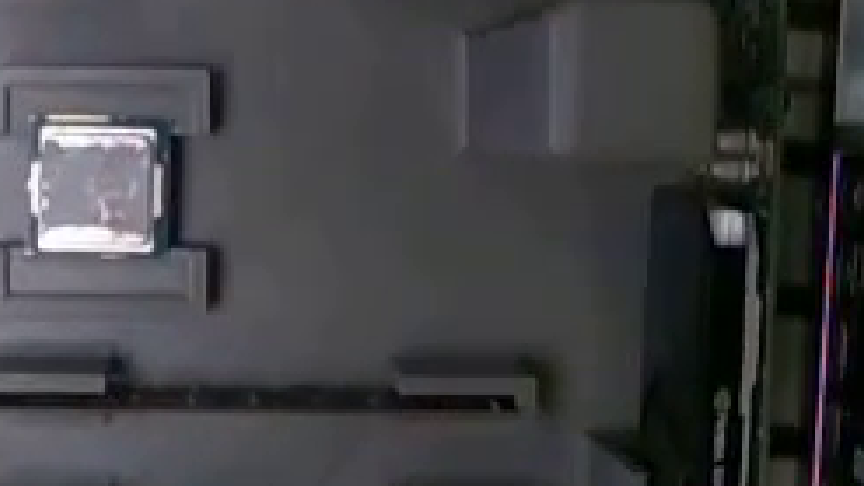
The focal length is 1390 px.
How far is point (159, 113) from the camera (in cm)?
36.2
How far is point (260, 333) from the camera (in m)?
0.371
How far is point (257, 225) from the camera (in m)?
0.371
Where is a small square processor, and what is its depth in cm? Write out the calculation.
Position in the image: (99, 187)
Edges: (29, 185), (166, 185)
Span in the image = 166 − 29 = 137 px
Real span ≈ 3.5 cm
Distance from the camera = focal length × real span ÷ span in the image = 1390 × 3.5 ÷ 137 = 35.5 cm
